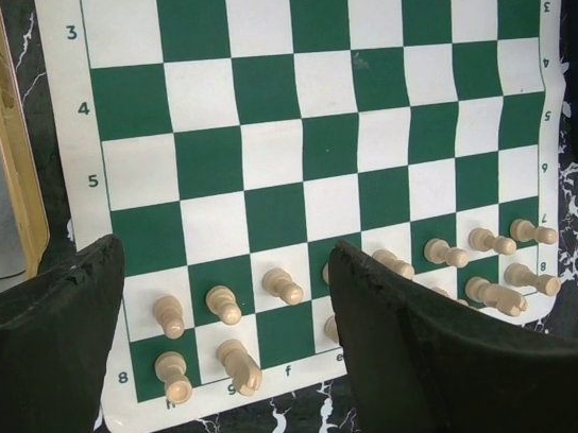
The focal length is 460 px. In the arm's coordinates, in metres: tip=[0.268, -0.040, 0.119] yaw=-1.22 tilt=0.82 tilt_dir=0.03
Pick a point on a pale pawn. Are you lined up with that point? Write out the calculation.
Pale pawn: pixel (520, 277)
Where the gripper would land if lowered vertically: (166, 204)
Gap right in the picture ≈ 0.247 m
Gap up in the picture ≈ -0.061 m
Picture right, in the arm's axes = (cos(yaw), sin(yaw)) = (cos(-1.22), sin(-1.22)) = (0.344, -0.939)
Picture up, in the arm's axes = (-sin(yaw), cos(yaw)) = (0.939, 0.344)
Move = gap right × picture right + gap up × picture up = 0.247 × (0.344, -0.939) + (-0.061) × (0.939, 0.344) = (0.028, -0.253) m
Goal = tip + move = (0.268, -0.040) + (0.028, -0.253) = (0.296, -0.293) m
Distance to move = √(0.028² + (-0.253)²) = 0.255 m
Lined up (within 0.02 m)? 0.255 ≥ 0.02, so no
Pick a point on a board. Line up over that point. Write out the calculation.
Board: pixel (298, 110)
Where the gripper would land if lowered vertically: (166, 204)
Gap right in the picture ≈ 0.075 m
Gap up in the picture ≈ 0.051 m
Picture right, in the arm's axes = (cos(yaw), sin(yaw)) = (cos(-1.22), sin(-1.22)) = (0.344, -0.939)
Picture up, in the arm's axes = (-sin(yaw), cos(yaw)) = (0.939, 0.344)
Move = gap right × picture right + gap up × picture up = 0.075 × (0.344, -0.939) + 0.051 × (0.939, 0.344) = (0.074, -0.053) m
Goal = tip + move = (0.268, -0.040) + (0.074, -0.053) = (0.342, -0.093) m
Distance to move = √(0.074² + (-0.053)²) = 0.091 m
Lined up to begin with (within 0.02 m)? 0.091 ≥ 0.02, so no
